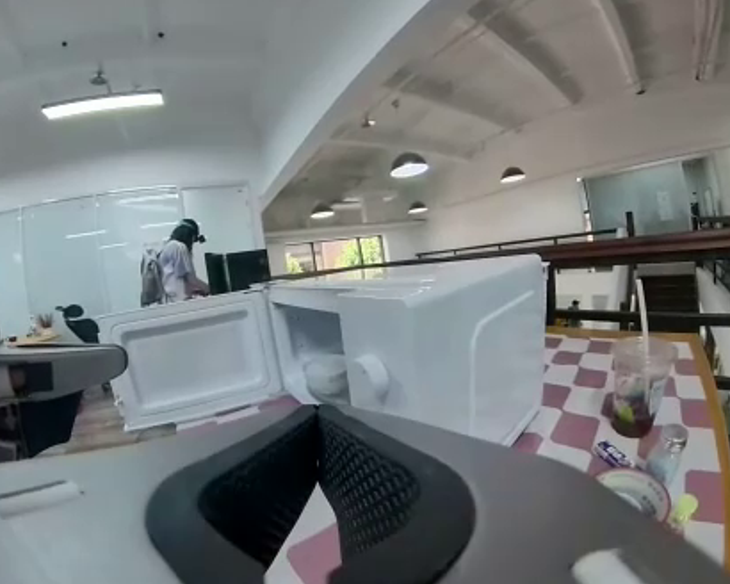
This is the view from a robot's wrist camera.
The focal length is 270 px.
Q: What distance is the point at x=374, y=367 from the camera at? Reply in plain English.
A: The distance between the lens and the point at x=374, y=367 is 0.7 ft.
Q: Give me the depth of the microwave seen at x=442, y=335. Reply in plain English.
A: The microwave seen at x=442, y=335 is at a depth of 0.7 ft.
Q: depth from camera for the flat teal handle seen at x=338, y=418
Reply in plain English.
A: I can't find the flat teal handle in this picture.
